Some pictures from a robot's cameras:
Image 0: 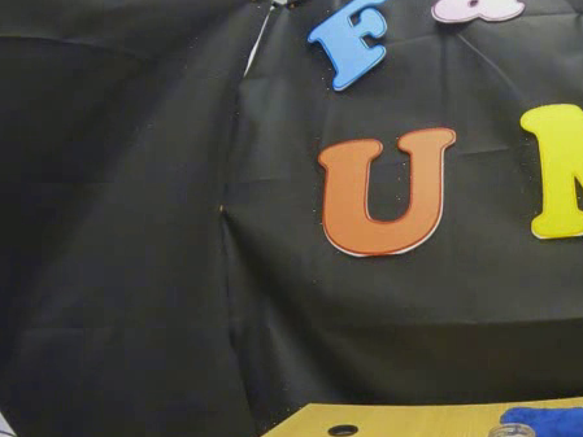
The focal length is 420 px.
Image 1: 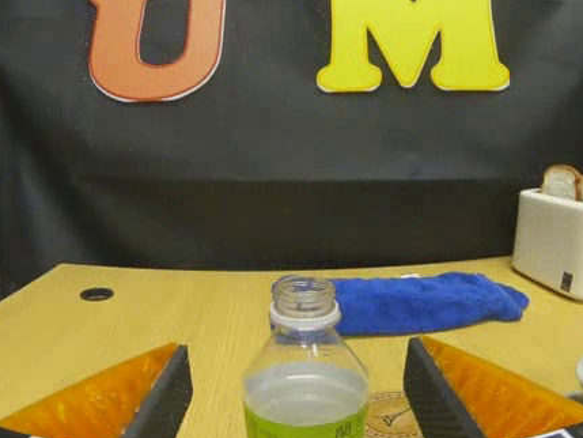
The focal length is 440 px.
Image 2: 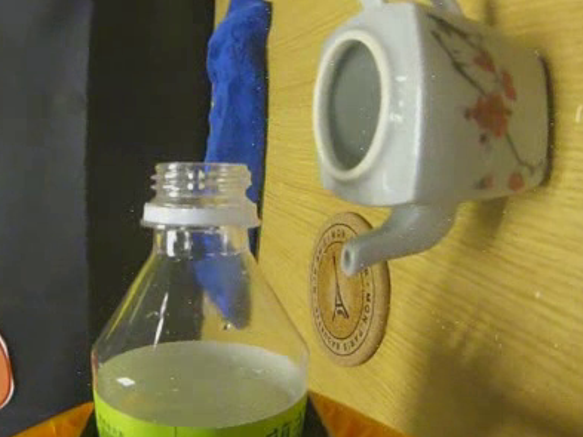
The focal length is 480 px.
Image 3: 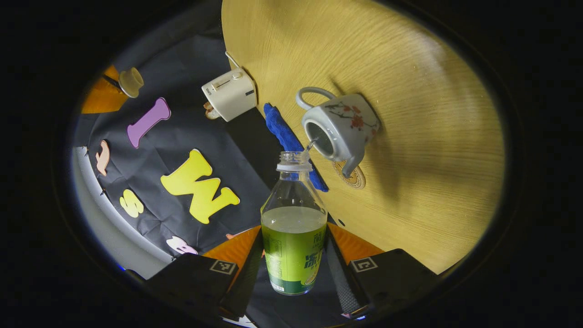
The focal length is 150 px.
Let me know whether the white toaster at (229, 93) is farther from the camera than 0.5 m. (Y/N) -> N
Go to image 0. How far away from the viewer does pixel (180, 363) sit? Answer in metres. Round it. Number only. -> 0.77
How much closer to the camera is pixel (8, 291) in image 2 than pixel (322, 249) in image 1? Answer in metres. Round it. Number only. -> 0.16
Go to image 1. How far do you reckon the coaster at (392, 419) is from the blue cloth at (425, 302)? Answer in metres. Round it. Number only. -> 0.23
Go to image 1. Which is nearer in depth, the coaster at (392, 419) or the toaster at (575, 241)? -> coaster
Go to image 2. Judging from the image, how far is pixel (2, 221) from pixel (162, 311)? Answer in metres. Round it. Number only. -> 0.54
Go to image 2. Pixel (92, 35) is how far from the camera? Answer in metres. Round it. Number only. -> 0.50
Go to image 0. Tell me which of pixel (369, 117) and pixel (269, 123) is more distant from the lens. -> pixel (269, 123)
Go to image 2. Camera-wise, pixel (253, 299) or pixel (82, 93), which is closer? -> pixel (253, 299)
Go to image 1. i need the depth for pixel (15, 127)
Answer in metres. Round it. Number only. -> 0.66
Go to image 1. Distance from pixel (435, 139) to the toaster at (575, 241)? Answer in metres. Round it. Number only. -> 0.29
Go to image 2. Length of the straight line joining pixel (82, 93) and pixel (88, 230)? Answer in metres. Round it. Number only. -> 0.20
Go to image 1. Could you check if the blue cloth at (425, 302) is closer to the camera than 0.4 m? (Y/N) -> N
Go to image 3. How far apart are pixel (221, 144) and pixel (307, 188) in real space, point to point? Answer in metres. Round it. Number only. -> 0.54
